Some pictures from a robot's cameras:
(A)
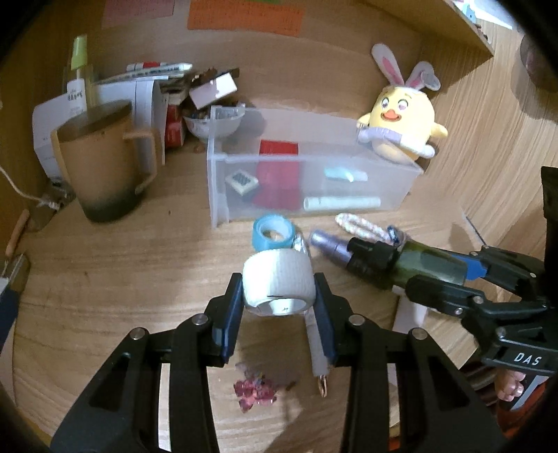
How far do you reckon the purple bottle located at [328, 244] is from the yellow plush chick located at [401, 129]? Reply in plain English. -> It comes to 317 mm.
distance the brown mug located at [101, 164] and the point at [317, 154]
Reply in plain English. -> It's about 322 mm.
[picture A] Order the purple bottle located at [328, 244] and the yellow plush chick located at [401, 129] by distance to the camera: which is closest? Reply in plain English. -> It's the purple bottle.
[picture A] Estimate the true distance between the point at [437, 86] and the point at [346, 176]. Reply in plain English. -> Roughly 400 mm in a straight line.
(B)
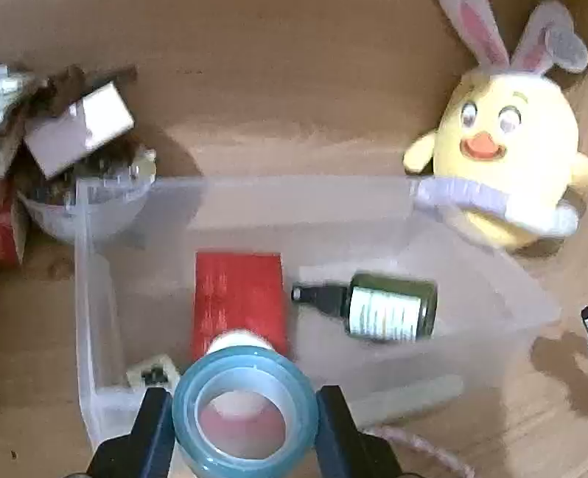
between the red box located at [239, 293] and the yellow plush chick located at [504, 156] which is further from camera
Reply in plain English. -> The yellow plush chick is farther.
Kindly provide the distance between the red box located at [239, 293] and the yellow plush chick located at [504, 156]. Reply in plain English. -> Just about 268 mm.
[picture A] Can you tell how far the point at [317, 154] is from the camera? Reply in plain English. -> Looks like 356 mm.
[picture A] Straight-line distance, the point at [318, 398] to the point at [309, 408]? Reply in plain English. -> My estimate is 10 mm.
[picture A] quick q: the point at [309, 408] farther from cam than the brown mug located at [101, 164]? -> nope
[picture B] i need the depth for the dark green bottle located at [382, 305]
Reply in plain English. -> The depth is 262 mm.
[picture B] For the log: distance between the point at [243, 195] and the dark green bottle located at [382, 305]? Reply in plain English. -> Approximately 115 mm.
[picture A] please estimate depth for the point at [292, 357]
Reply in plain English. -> It's roughly 130 mm from the lens.
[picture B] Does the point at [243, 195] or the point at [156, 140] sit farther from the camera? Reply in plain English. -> That's the point at [156, 140].
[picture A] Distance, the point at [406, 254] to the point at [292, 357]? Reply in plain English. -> About 105 mm.
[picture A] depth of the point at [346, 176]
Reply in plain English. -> Depth: 207 mm.
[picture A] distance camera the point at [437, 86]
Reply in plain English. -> The camera is 304 mm from the point at [437, 86].
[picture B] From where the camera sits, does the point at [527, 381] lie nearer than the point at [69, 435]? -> nope
